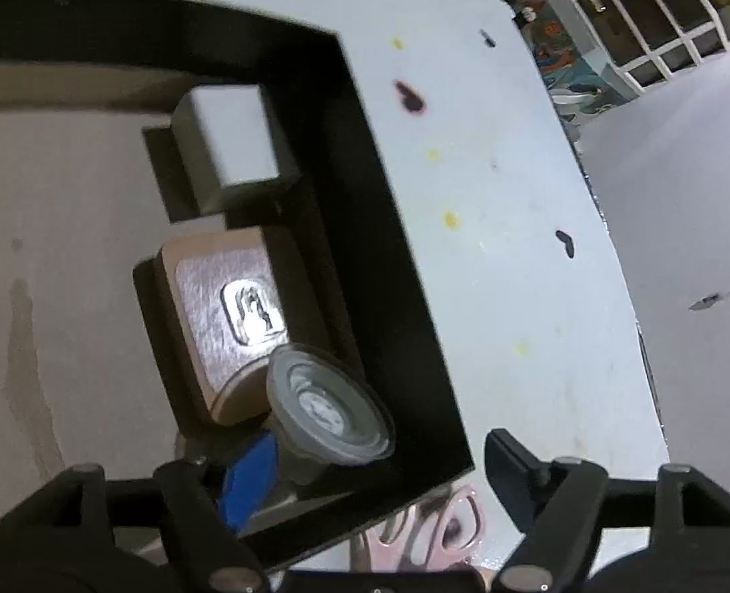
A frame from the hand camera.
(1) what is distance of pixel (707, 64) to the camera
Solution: approx. 0.917 m
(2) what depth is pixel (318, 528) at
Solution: approx. 0.150 m
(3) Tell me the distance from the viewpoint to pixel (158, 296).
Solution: approx. 0.191 m
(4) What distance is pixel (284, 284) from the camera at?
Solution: approx. 0.212 m
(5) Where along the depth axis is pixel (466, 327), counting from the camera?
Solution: approx. 0.307 m
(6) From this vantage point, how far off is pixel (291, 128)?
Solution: approx. 0.227 m
